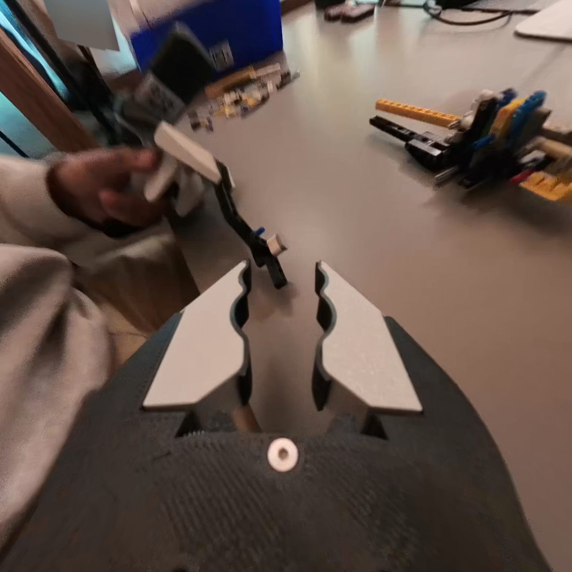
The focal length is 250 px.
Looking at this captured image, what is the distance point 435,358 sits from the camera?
0.492 ft

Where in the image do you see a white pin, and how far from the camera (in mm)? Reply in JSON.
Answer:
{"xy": [276, 243], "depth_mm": 175}

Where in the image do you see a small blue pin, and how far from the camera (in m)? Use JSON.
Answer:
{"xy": [260, 229], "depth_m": 0.191}

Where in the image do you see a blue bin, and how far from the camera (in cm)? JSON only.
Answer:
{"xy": [213, 32], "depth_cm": 43.7}

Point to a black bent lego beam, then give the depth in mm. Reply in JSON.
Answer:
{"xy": [235, 213], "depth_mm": 172}

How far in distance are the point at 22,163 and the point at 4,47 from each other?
1.715m

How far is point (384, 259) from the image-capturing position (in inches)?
7.60

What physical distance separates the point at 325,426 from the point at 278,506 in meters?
0.111

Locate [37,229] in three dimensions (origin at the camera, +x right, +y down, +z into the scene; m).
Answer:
(-0.248, -0.058, 0.245)

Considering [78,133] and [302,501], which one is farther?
[78,133]

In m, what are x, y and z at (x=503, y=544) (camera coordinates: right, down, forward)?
(0.036, 0.043, 0.042)

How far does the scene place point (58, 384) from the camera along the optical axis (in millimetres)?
164

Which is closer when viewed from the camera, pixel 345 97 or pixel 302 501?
pixel 302 501

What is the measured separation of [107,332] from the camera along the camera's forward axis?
0.681ft

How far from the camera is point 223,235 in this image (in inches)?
9.69

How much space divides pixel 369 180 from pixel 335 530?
261mm

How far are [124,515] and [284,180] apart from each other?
0.280m

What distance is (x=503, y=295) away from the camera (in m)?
0.160

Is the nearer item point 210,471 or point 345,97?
point 210,471

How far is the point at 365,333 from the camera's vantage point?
85mm

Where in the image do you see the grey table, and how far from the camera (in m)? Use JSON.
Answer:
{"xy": [372, 245], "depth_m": 0.203}

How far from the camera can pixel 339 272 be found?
196mm
